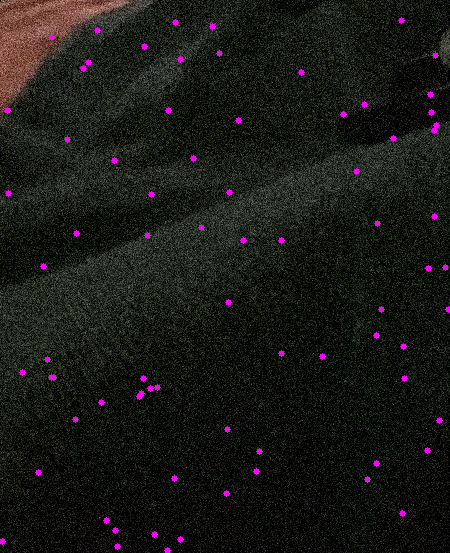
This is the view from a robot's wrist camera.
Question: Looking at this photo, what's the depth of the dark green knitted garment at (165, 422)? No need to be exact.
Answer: 7 centimeters

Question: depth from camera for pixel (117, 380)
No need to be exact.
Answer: 7 centimeters

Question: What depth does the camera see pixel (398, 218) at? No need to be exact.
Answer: 7 centimeters

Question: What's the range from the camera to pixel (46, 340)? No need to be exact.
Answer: 8 centimeters

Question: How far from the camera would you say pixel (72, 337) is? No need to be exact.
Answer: 8 centimeters

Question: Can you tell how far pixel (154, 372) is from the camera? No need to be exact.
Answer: 7 centimeters

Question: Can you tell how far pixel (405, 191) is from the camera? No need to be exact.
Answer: 7 centimeters

